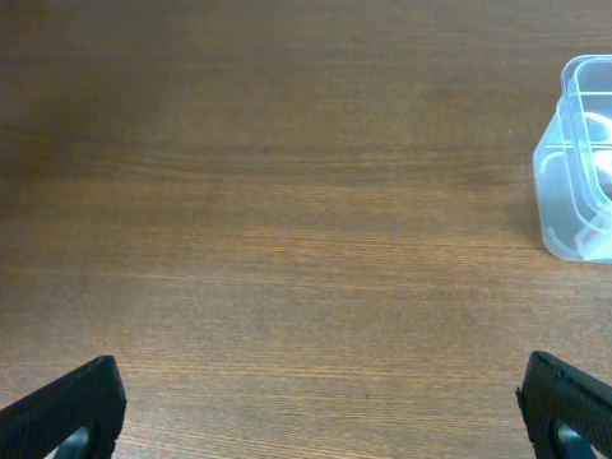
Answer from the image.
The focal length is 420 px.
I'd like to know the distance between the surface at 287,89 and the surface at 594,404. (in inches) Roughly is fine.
approximately 16 inches
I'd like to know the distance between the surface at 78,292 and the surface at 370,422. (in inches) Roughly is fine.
approximately 11 inches
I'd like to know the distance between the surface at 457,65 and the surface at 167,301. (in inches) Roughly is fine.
approximately 14 inches
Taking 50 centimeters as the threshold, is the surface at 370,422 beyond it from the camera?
no
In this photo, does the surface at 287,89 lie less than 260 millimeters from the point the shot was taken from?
no
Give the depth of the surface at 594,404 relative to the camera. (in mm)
approximately 68 millimeters
